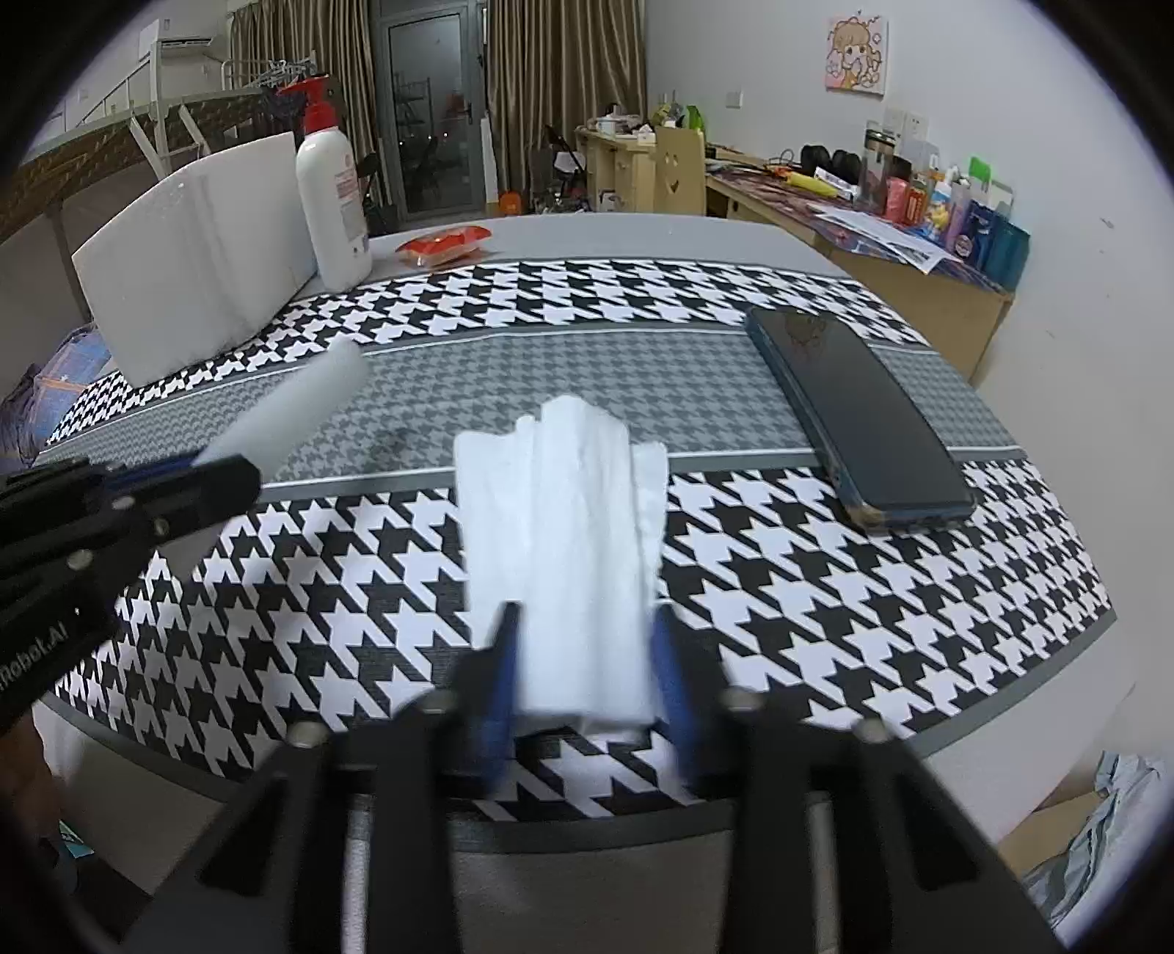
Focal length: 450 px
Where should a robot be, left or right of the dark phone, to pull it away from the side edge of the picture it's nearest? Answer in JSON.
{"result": "left"}
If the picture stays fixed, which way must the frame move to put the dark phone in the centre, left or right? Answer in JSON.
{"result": "right"}
